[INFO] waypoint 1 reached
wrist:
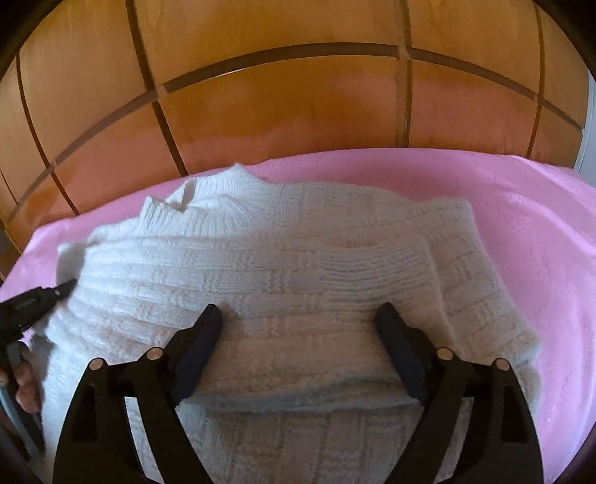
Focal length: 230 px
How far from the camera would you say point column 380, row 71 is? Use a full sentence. In this image, the depth of point column 380, row 71 is roughly 23.9 centimeters.
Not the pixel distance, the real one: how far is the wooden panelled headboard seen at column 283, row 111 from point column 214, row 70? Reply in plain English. Straight-line distance, the wooden panelled headboard seen at column 283, row 111 to point column 214, row 70: 12.3 centimeters.
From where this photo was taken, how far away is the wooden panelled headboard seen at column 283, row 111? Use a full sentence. Judging by eye, the wooden panelled headboard seen at column 283, row 111 is 29.3 centimeters from the camera.
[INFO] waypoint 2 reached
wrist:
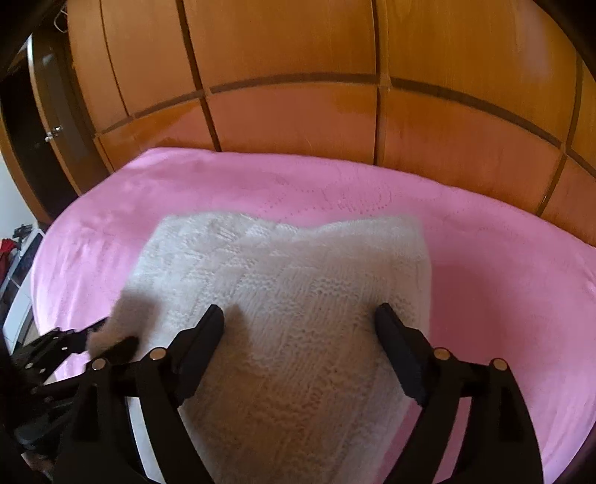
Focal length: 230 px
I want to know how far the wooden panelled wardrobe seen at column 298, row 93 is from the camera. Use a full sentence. Seen from the camera, the wooden panelled wardrobe seen at column 298, row 93 lies at a depth of 36.4 centimeters.
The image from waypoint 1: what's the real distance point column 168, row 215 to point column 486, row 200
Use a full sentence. As the crow flies, point column 168, row 215 to point column 486, row 200 is 34.3 centimeters.
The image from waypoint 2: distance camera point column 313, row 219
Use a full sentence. In camera coordinates, point column 313, row 219 has a depth of 28.2 centimeters.
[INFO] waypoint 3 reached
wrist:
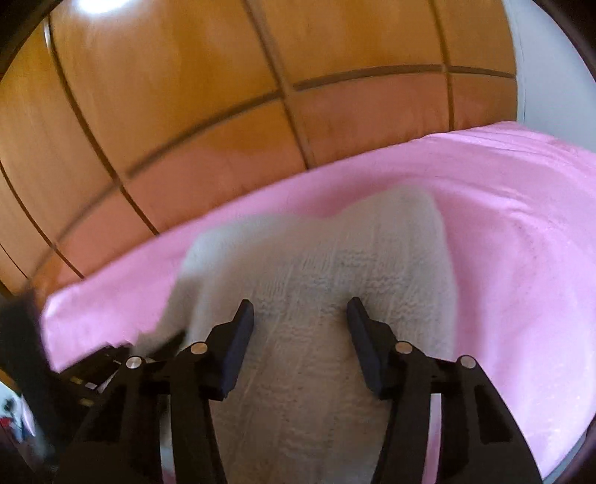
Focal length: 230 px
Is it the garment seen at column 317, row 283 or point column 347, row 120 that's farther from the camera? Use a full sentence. Ranking the garment seen at column 317, row 283 and point column 347, row 120 by depth, the farther comes out as point column 347, row 120.
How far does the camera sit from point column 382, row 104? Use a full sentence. The distance from the camera to point column 382, row 104 is 38.3 centimeters.
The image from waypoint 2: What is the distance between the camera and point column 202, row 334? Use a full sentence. Point column 202, row 334 has a depth from the camera of 8.9 centimeters.
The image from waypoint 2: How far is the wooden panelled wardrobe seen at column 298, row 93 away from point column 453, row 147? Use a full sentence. Measured point to point, the wooden panelled wardrobe seen at column 298, row 93 and point column 453, row 147 are 30.1 centimeters apart.
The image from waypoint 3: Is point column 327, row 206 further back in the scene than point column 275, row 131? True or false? False
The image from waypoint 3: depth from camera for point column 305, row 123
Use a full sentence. The camera depth at point column 305, row 123 is 39.9 centimeters.
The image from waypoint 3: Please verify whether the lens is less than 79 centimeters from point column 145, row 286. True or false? True
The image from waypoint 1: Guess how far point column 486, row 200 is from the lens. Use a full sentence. Point column 486, row 200 appears at a camera distance of 19.4 centimeters.
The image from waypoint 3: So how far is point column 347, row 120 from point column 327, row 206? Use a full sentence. The estimated distance from point column 327, row 206 to point column 347, row 120 is 22.0 centimeters.
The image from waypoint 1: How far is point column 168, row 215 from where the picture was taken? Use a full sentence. Relative to the camera, point column 168, row 215 sits at a depth of 19.6 centimeters.
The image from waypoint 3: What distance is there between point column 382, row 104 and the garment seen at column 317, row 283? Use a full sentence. The distance separating point column 382, row 104 and the garment seen at column 317, row 283 is roughly 43.6 centimeters.
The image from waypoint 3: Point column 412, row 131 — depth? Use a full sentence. The estimated depth of point column 412, row 131 from the camera is 42.5 centimeters.
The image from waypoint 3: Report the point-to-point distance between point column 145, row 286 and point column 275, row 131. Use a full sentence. Between point column 145, row 286 and point column 275, row 131, the distance is 36.6 centimeters.
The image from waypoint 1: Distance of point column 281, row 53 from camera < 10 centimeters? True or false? False
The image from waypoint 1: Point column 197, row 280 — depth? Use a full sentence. In camera coordinates, point column 197, row 280 has a depth of 13.6 centimeters.
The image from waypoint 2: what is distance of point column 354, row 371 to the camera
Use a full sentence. Point column 354, row 371 sits 9.8 centimeters from the camera.
